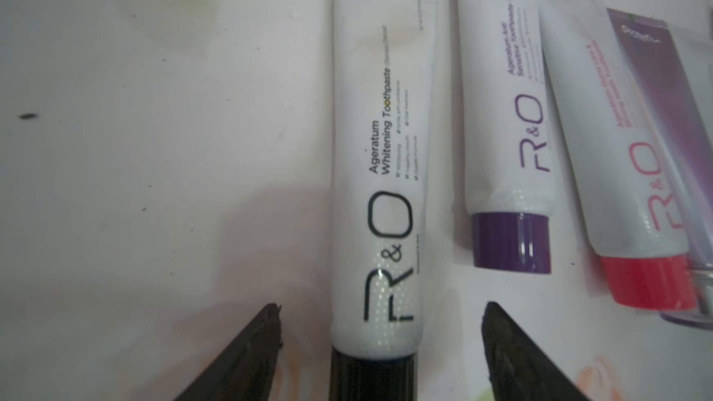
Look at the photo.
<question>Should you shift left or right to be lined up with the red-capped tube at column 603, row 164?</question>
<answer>right</answer>
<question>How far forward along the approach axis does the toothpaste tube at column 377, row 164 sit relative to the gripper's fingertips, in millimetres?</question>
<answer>20 millimetres</answer>
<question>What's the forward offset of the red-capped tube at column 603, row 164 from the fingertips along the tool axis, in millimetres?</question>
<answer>48 millimetres</answer>
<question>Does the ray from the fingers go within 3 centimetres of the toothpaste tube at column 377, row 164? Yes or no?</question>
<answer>no</answer>
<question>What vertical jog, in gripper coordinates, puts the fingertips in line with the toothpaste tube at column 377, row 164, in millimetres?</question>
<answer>up: 47 millimetres</answer>
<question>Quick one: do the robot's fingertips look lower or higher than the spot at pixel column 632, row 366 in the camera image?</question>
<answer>higher</answer>
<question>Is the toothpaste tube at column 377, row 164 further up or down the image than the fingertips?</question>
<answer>up</answer>
